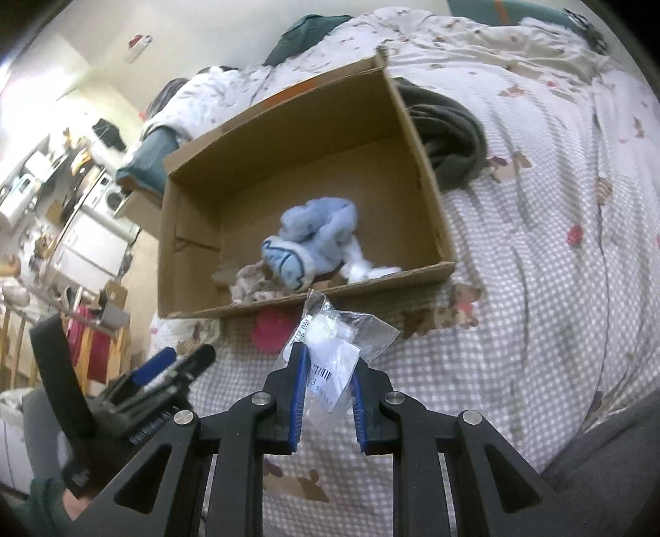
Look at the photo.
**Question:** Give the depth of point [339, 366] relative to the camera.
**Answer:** 11.3 cm

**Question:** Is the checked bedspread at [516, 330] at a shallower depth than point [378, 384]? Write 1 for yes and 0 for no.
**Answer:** 0

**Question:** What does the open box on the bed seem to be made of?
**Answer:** It seems to be made of brown cardboard.

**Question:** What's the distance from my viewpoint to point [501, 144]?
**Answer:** 22.8 cm

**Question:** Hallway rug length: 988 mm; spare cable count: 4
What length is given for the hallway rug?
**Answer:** 988 mm

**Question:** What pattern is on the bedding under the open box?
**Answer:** It has a grey and white checked pattern with small animal and pink designs.

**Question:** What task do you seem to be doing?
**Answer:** Putting small items into a box

